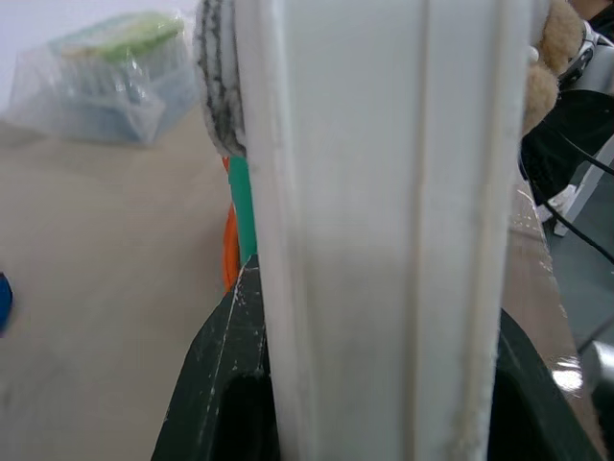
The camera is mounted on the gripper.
Question: How much distance separates the camera from the spot at pixel (372, 407)? A rough figure will do. Say it as you would aloud.
Answer: Six centimetres.

Question: The spot at pixel (367, 316) — depth? A rough figure will do. Say it as you would aloud.
Answer: Six centimetres.

Question: What's the depth of the spot at pixel (177, 71) in this frame? A rough figure will do. Say it as you would aloud.
Answer: Fifty-nine centimetres.

Question: Tell me the distance from the viewpoint to the spot at pixel (555, 291). A rough figure will do. Say it as you would aloud.
Answer: Thirty-five centimetres.

Question: Which one's nearer, the spot at pixel (95, 59) or the spot at pixel (24, 334)?
Answer: The spot at pixel (24, 334).

Question: Estimate how far the spot at pixel (555, 291) lies from the spot at pixel (177, 71) in the physical scene. A rough figure will do. Say it as you would aloud.
Answer: Fifty-nine centimetres.

Question: Guess how far the spot at pixel (35, 392) is from the lens. A rough figure will do. Say it as you would aloud.
Answer: Twenty-seven centimetres.

